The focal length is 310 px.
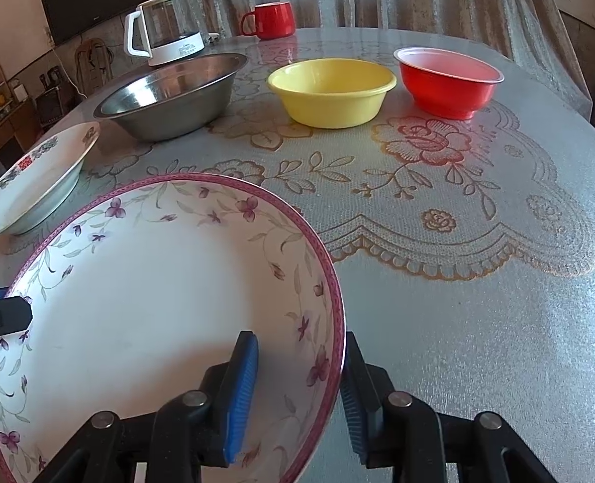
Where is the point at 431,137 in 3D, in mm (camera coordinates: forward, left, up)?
(239, -115, 91)

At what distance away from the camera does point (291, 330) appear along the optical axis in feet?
0.412

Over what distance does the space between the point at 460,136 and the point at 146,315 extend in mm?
279

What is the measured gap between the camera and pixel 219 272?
0.156 meters

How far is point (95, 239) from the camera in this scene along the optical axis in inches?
6.85

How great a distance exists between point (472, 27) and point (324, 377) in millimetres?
1784

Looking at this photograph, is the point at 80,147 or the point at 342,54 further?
the point at 342,54

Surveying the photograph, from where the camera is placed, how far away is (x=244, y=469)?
0.087 meters

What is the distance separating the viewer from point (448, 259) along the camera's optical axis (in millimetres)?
154

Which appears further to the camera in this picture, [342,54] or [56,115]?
[56,115]

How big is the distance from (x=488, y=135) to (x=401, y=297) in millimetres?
209

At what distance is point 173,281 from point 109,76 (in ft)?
7.837

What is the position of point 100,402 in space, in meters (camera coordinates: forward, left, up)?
(0.113, 0.097, -0.078)

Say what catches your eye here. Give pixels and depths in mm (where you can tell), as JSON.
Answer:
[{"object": "yellow bowl", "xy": [331, 94]}, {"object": "red bowl", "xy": [450, 84], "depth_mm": 222}, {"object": "steel bowl", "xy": [171, 99], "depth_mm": 222}, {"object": "round table", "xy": [502, 310], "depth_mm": 129}]

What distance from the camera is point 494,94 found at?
316 millimetres

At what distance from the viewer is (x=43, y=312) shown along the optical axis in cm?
14.3

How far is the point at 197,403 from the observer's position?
71mm

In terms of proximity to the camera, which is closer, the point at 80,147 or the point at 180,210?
the point at 180,210
